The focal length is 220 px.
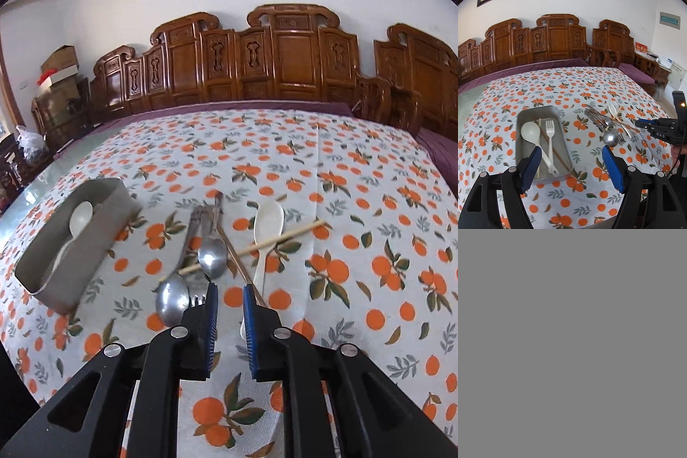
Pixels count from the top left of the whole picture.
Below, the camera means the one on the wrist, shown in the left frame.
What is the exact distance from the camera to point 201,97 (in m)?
1.21

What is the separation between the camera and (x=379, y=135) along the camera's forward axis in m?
0.41

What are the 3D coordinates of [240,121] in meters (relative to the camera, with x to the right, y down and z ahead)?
(0.031, -0.283, 0.523)

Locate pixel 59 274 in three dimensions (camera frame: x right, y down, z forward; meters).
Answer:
(-0.193, 0.050, 0.187)

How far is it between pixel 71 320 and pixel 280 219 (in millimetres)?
280

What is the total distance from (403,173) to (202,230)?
374mm

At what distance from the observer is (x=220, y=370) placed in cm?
15.1

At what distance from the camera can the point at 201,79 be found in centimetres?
113.9

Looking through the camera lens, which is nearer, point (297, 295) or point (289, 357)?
point (289, 357)

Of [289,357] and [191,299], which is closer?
[289,357]

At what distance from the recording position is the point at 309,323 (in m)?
0.17

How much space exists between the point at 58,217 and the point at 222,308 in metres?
0.30

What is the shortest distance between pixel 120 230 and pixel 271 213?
21.1 centimetres

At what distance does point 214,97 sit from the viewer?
118.3cm

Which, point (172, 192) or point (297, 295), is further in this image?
point (172, 192)

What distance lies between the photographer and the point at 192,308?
0.10 m

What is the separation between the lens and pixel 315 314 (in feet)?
0.56
